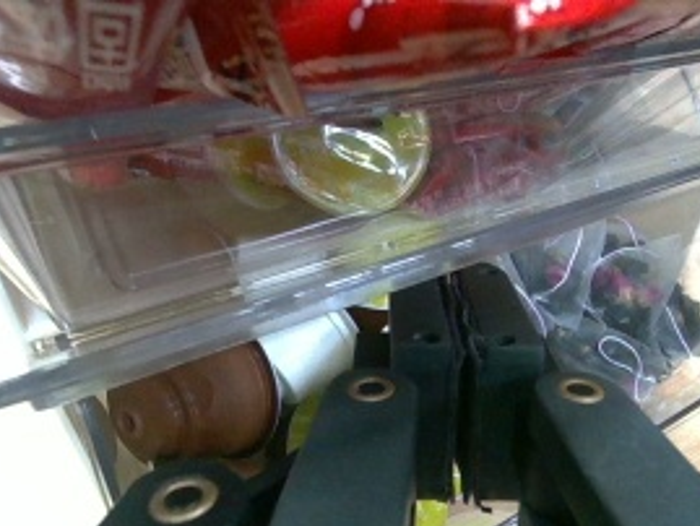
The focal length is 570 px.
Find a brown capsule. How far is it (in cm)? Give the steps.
Pixel: (196, 410)
Edge pixels: (122, 440), (275, 389)
Apparent span = √((275 - 122)² + (440 - 389)²) = 161 px
Physical span ≈ 4.4 cm
Distance = focal length × physical span / apparent span = 570 × 4.4 / 161 = 15.6 cm
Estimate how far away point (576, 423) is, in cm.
7.0
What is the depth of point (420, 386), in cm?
8.5
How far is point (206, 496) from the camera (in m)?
0.060
